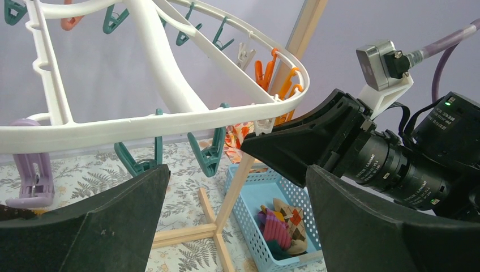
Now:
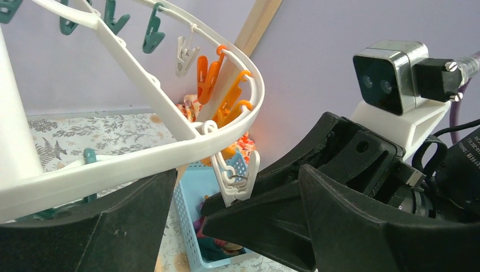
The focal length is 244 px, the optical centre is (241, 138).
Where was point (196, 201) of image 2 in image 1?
[253, 212]
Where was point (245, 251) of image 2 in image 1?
[309, 254]
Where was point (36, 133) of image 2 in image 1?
[111, 162]
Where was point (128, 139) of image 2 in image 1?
[184, 162]
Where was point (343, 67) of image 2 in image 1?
hidden
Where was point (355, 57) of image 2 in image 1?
moved
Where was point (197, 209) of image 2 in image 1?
[255, 219]
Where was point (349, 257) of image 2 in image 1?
on the gripper
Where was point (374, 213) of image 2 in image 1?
on the gripper
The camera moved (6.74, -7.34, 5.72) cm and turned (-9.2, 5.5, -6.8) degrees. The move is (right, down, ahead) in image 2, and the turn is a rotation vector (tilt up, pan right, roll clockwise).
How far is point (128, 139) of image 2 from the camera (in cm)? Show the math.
Match in image 1: (184, 162)
Lens distortion: small
With the camera's turn undone = (184, 162) rotated by (9.2, -5.5, 6.8) degrees = (159, 114)
Shift in x = 159 - 128 = 31 px
Pixels from centre = 159 - 241 = -82 px
Depth = (focal length * move right - pixels from centre * move ahead) / shift = (244 * 6.74 - (-82) * 5.72) / 31 = (1644.56 - (-469.04)) / 31 = 2113.6 / 31 = 68.2 cm
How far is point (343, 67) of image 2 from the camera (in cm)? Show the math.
Match in image 1: hidden, so can't triangulate
Depth: about 66.4 cm
